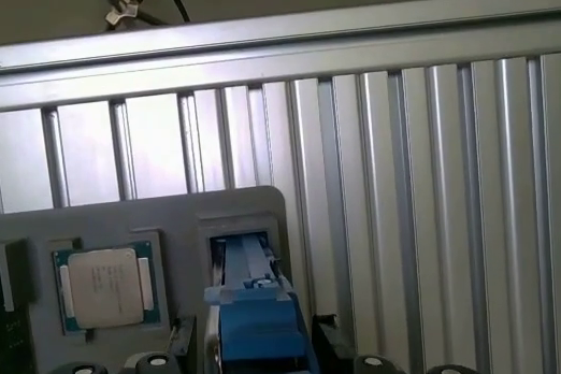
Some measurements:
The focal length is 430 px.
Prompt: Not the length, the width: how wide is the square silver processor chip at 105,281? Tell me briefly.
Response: Close to 39 mm.

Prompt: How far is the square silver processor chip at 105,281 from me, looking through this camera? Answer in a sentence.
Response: That's 234 mm.

